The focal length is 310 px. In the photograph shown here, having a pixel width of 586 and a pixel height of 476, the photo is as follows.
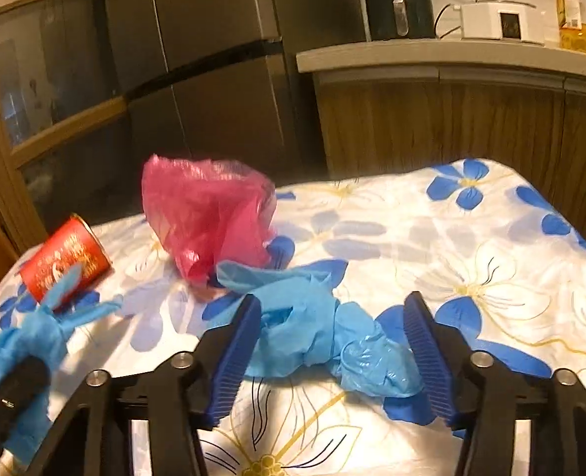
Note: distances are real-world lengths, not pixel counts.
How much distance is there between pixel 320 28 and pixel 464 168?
2.266 feet

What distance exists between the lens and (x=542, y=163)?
51.2 cm

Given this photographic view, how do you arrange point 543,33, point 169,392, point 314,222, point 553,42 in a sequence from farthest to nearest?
point 553,42
point 543,33
point 314,222
point 169,392

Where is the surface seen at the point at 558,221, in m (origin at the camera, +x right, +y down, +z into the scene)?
(0.227, -0.012, 0.191)

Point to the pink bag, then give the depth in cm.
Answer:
[207, 213], 18.8 cm

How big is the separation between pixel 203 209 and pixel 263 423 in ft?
0.42

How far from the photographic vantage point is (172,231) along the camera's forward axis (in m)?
0.20

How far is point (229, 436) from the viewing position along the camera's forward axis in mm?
118

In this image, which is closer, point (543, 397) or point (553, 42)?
point (543, 397)

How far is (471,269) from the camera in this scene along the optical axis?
0.19 m

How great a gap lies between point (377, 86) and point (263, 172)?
36.1 centimetres

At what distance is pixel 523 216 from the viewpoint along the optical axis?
0.21 meters

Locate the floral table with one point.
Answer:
(554, 298)

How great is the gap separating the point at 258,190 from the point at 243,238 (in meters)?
0.03

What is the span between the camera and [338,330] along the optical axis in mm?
125

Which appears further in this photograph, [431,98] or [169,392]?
[431,98]

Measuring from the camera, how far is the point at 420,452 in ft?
0.30

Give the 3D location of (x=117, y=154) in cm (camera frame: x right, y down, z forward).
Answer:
(-71.7, -32.2, 106.4)

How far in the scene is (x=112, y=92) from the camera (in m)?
1.00
